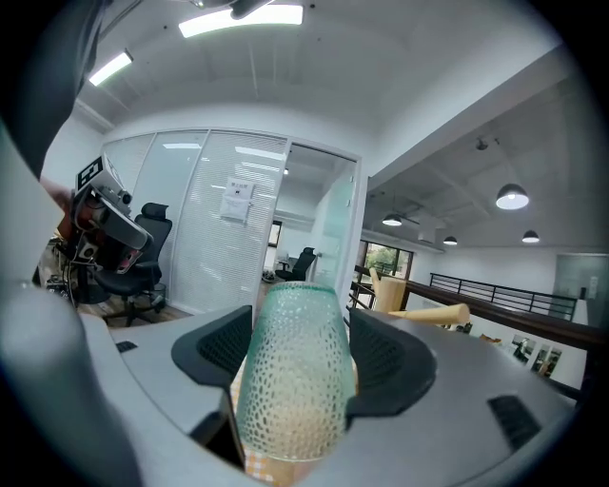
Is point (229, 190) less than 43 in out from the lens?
no

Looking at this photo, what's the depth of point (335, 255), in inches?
about 72.0 in

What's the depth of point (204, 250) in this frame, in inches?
about 58.2 in

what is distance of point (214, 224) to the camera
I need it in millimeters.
about 1491 mm

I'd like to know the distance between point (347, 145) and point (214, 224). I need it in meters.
about 1.940 m

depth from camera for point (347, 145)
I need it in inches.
about 64.9 in

